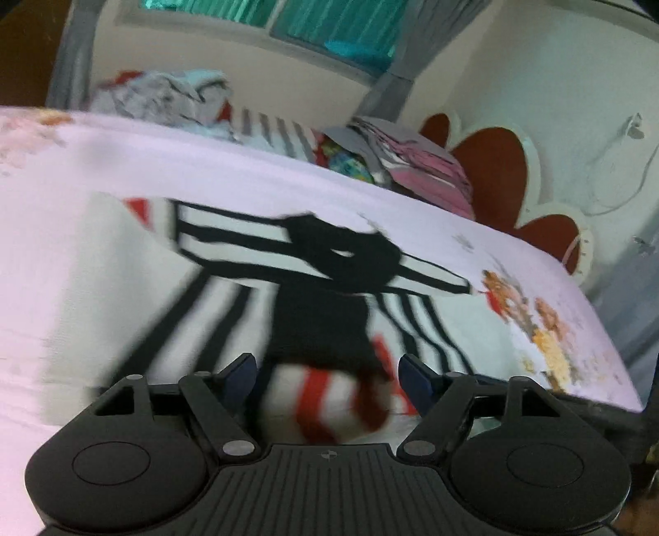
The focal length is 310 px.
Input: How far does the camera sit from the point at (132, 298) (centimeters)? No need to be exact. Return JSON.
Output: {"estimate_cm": 17}
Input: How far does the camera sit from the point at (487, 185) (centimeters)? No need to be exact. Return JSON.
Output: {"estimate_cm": 126}
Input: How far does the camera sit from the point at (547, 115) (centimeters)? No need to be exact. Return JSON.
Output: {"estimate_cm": 101}
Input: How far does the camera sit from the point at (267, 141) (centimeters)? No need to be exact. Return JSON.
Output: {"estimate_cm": 121}
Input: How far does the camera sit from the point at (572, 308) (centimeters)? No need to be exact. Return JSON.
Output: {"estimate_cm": 58}
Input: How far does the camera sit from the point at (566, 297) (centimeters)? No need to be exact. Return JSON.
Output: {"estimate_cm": 61}
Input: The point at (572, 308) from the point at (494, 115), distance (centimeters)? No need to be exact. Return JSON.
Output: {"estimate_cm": 123}
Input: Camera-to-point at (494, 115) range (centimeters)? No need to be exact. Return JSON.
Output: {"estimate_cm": 129}
